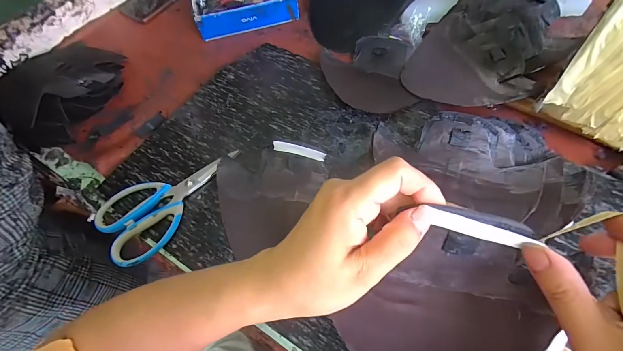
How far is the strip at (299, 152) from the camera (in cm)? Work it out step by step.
Edge pixels: (272, 144), (325, 157)
Physical size ≈ 6.6 cm
Size in pixels = √((325 − 272)² + (157 − 144)²) = 55 px
Focal length ≈ 300 px
Depth = focal length × physical size / size in pixels = 300 × 6.6 / 55 = 36.0 cm
